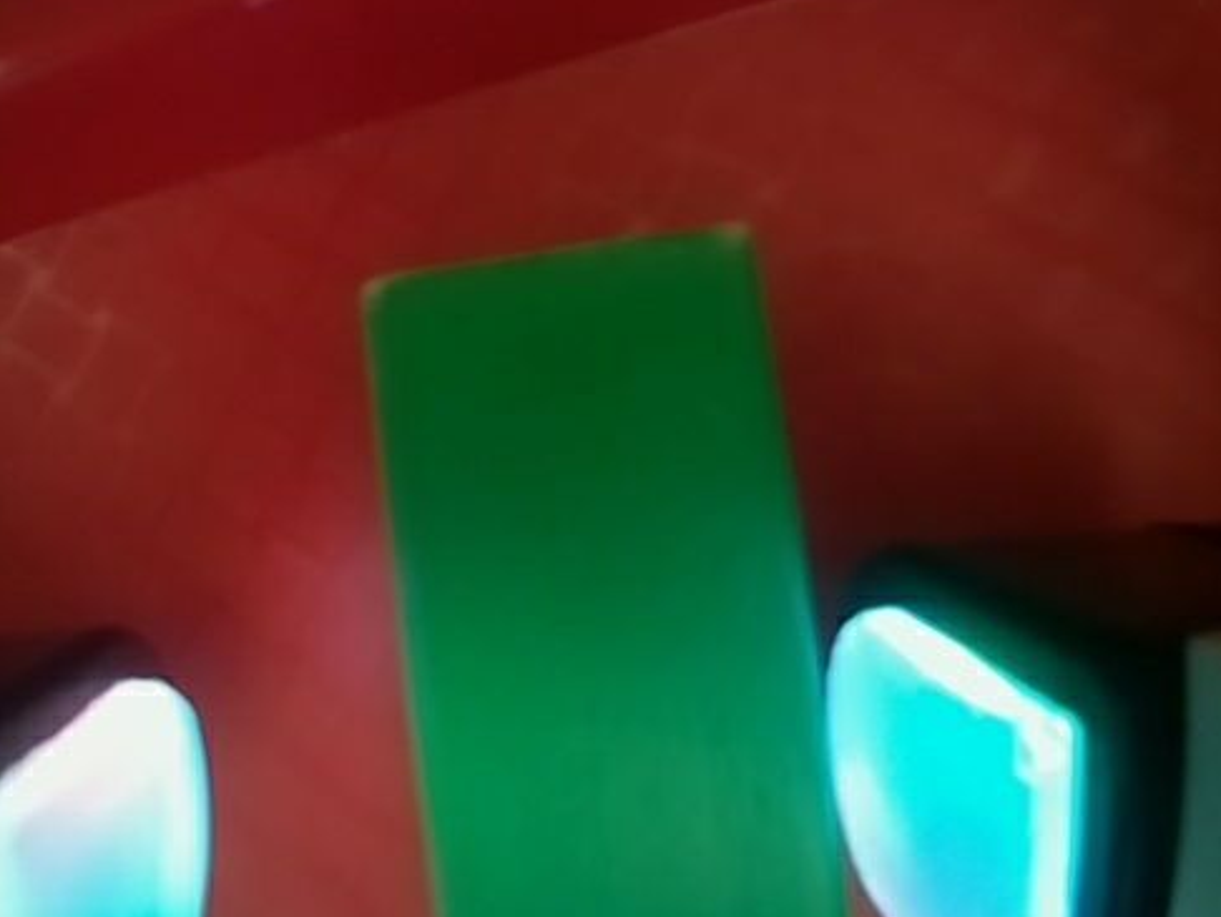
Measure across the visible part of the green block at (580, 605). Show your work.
Real span ≈ 3.5 cm
Opposite edges: (402, 626), (809, 579)
Span in pixels = √((809 - 402)² + (626 - 579)²) = 410 px
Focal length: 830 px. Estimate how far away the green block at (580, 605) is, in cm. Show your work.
Depth = focal length · real span / span in pixels = 830 · 3.5 / 410 = 7.1 cm
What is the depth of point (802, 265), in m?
0.087
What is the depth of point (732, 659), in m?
0.069
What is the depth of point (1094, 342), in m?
0.084
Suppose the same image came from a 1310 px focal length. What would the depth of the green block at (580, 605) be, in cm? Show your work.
Depth = focal length · real span / span in pixels = 1310 · 3.5 / 410 = 11.2 cm
